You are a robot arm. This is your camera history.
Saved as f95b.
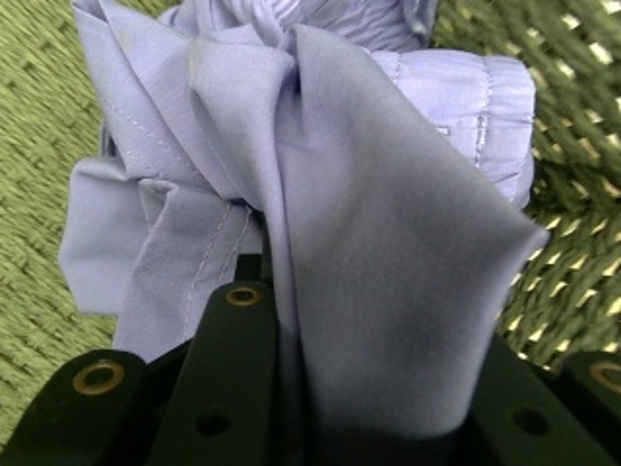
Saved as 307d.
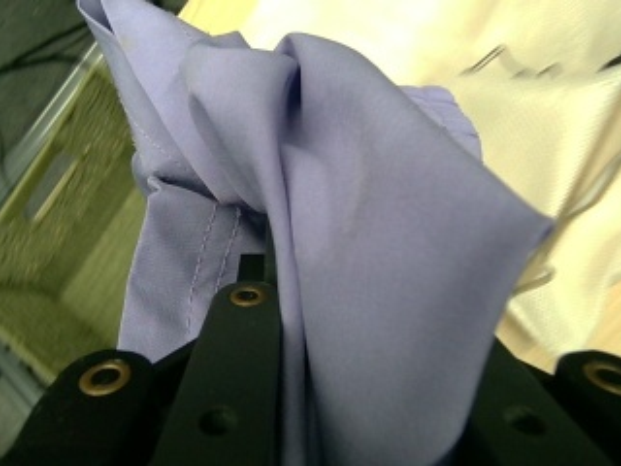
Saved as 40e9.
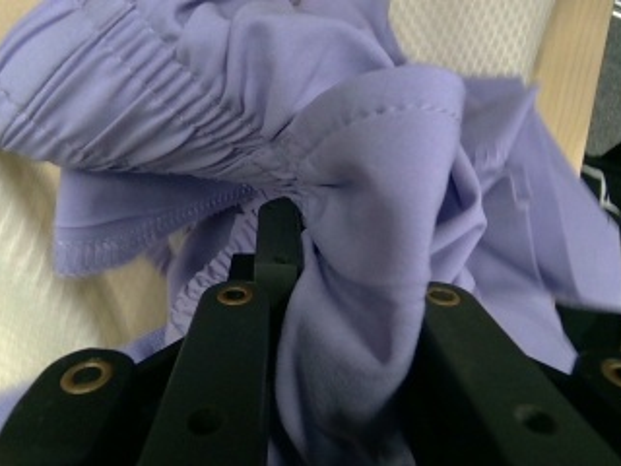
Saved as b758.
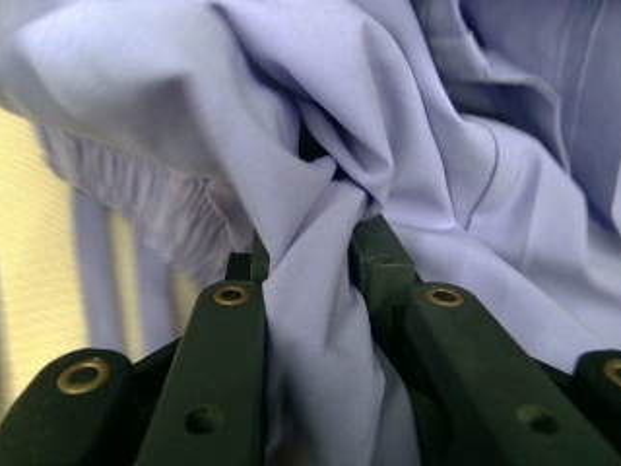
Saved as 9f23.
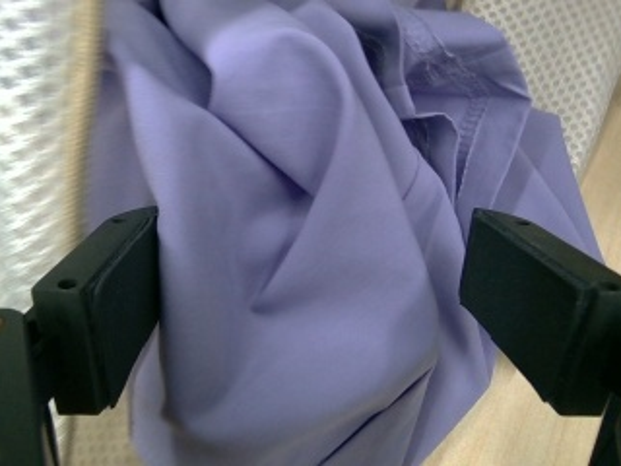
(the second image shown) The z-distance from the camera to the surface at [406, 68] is 45 cm.
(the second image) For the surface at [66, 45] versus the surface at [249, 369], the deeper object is the surface at [66, 45].
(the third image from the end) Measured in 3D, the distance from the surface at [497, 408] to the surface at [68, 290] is 15 cm.
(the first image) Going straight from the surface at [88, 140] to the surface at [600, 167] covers 18 cm.
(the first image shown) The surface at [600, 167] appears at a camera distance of 13 cm.
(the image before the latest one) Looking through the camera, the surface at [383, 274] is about 8 cm away.
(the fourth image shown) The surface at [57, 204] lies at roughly 11 cm from the camera.
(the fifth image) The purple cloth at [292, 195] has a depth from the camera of 10 cm.
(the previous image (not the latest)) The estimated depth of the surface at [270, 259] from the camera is 8 cm.
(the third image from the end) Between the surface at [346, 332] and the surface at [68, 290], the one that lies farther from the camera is the surface at [68, 290].
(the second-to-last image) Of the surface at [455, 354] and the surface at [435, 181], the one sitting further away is the surface at [435, 181].
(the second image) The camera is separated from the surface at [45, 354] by 39 cm.
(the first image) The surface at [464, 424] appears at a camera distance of 6 cm.
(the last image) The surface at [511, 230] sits 9 cm from the camera.
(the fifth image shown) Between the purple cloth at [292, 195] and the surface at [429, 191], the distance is 4 cm.
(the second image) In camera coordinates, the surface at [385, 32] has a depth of 45 cm.
